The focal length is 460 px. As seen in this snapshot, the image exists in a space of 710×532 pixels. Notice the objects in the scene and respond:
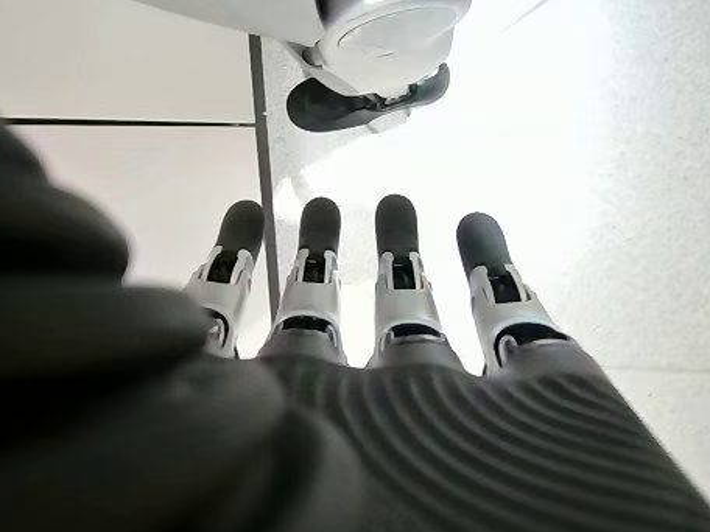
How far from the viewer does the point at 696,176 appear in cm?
50.9

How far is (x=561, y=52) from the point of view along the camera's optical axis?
1.638ft

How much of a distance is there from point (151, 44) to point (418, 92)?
11.57 inches

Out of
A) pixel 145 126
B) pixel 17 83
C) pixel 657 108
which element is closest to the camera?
pixel 17 83

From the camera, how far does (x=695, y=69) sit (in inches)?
18.92

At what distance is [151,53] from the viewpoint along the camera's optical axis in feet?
1.020

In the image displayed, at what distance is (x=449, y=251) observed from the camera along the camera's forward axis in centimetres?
57.8

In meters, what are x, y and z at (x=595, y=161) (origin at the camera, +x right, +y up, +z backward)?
(0.262, 0.116, -0.523)

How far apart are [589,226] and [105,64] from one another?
504 mm

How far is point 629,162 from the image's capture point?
51.7cm

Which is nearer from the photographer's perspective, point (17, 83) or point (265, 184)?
point (17, 83)

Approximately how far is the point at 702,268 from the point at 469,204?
0.252 m

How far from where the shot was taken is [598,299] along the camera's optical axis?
1.843ft

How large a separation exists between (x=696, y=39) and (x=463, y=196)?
271 millimetres

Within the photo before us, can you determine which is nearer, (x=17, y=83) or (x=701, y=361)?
(x=17, y=83)

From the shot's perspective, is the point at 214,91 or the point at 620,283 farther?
the point at 620,283

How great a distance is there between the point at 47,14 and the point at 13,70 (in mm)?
43

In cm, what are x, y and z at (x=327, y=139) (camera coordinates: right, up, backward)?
(-3.4, 15.8, -56.4)

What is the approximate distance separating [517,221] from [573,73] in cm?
16.9

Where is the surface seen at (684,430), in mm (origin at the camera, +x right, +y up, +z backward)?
(377, -187, -581)

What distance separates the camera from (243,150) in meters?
0.452

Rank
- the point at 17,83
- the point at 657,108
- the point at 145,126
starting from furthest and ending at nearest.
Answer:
the point at 657,108
the point at 145,126
the point at 17,83

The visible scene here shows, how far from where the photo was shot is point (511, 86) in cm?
51.7
